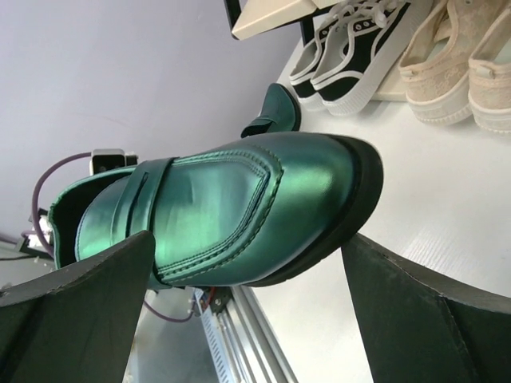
Prompt: Put a dot at the midpoint of the glossy green shoe @ (259, 213) and the beige sneaker @ (485, 107): is the beige sneaker @ (485, 107) to the dot's right or left?
Response: right

Prompt: If the gripper traveled in a straight line from the camera to each object, which trip would be shorter, the glossy green shoe @ (259, 213) or the beige sneaker @ (485, 107)?
Response: the glossy green shoe

Prompt: Would panning the wrist camera slightly left bring the beige sneaker @ (485, 107) nearer the image centre?
Response: no

